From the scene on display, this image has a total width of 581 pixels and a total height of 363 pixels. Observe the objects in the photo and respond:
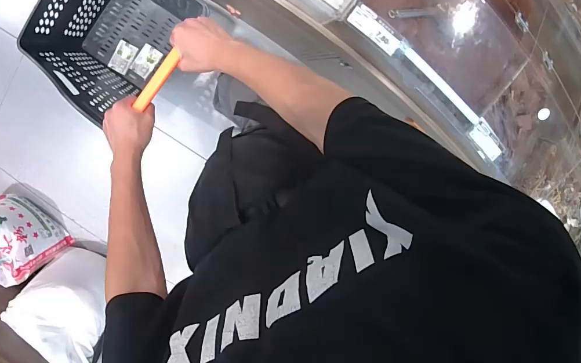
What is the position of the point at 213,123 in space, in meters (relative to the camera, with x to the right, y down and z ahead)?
(-0.308, -0.233, 1.405)

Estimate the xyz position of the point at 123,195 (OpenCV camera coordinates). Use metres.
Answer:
(-0.242, 0.023, 0.481)

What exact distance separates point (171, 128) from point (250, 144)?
2.921 feet

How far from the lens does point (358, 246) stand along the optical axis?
0.966ft

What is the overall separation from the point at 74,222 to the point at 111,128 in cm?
116.4

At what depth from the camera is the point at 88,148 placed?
4.437 ft

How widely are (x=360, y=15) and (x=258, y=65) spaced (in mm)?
230

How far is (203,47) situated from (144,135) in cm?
17.1

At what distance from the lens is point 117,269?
0.411 meters

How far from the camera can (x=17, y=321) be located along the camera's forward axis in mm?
1017

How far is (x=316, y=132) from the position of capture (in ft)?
1.335

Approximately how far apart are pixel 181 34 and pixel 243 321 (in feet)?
1.426

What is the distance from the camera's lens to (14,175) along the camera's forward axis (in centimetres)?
132.7

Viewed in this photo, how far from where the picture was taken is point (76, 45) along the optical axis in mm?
1069

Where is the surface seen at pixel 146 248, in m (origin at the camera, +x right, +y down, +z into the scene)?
(-0.190, 0.093, 0.449)

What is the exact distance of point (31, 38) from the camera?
76.3 centimetres

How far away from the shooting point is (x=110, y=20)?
115.3 cm

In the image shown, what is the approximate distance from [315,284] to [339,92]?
21.6 cm
